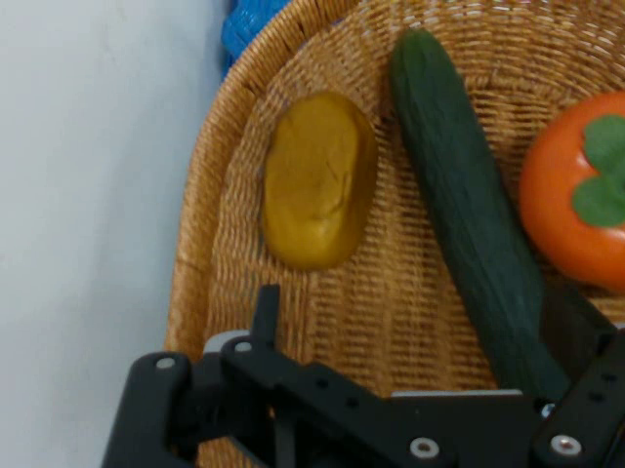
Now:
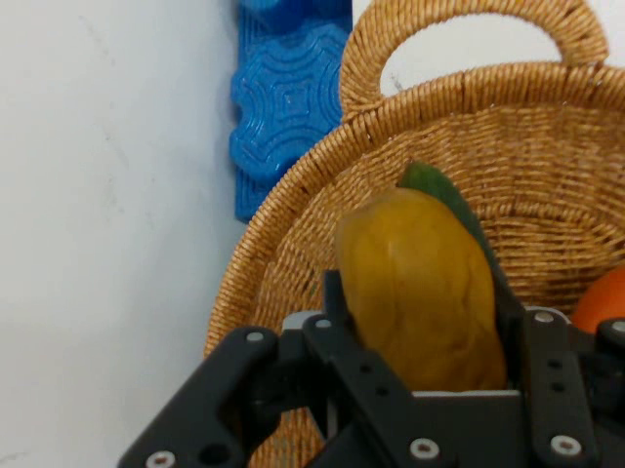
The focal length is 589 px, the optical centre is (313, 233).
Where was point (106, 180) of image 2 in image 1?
[101, 27]
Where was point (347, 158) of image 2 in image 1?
[343, 2]
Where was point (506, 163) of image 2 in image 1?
[488, 37]
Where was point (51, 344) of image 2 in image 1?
[32, 161]
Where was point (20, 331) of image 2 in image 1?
[5, 137]
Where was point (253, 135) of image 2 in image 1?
[245, 25]
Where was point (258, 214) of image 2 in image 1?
[254, 41]
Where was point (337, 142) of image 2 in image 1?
out of view
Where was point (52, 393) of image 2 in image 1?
[27, 207]
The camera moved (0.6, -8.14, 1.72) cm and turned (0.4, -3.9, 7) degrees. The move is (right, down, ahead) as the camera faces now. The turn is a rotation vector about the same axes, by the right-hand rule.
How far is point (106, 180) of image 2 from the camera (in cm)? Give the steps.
Same point in image 1: (101, 27)
Lens distortion: small
Without the rotation = (101, 27) rotated by (-0.4, 3.9, -7) degrees = (123, 61)
Parallax in y = 61 − 180 = -119 px
Pixels from centre = 61 − 233 = -172 px
Depth = (focal length × move down − pixels from centre × move ahead) / parallax = (589 × (-8.14) − (-172) × 1.72) / (-119) = (-4794.46 − (-295.84)) / (-119) = -4498.62 / (-119) = 37.8 cm
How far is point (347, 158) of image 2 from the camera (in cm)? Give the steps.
Same point in image 1: (343, 2)
Lens distortion: small
Without the rotation = (343, 2) rotated by (-0.4, 3.9, -7) degrees = (355, 1)
Parallax in y = 1 − 158 = -157 px
Pixels from centre = 1 − 233 = -232 px
Depth = (focal length × move down − pixels from centre × move ahead) / parallax = (589 × (-8.14) − (-232) × 1.72) / (-157) = (-4794.46 − (-399.04)) / (-157) = -4395.42 / (-157) = 28.0 cm
